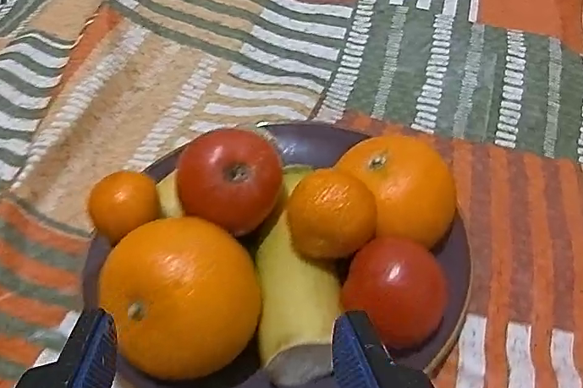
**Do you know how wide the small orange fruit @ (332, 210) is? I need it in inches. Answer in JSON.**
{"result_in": 1.4}

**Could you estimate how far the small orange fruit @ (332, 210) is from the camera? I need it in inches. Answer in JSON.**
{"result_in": 7.9}

